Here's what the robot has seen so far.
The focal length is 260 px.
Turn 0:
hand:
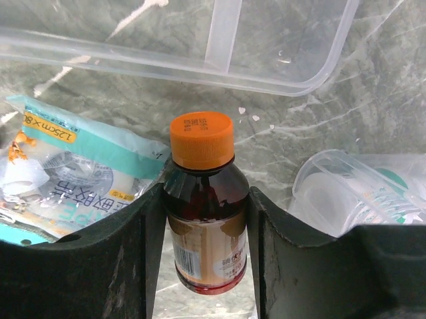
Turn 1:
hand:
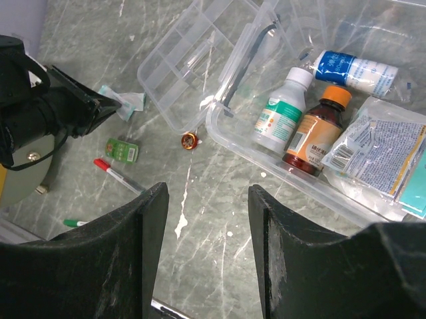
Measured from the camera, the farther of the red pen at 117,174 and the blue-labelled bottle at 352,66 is the red pen.
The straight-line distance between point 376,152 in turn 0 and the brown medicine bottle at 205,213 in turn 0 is 16 centimeters.
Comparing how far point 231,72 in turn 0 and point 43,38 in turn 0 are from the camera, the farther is point 231,72 in turn 0.
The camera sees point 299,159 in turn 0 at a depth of 18 centimeters.
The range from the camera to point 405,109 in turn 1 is 28 centimeters.
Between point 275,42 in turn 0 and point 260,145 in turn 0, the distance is 6 centimeters.
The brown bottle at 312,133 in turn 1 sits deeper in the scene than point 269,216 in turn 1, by 18 centimeters.
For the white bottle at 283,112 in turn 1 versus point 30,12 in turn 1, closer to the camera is the white bottle at 283,112 in turn 1.
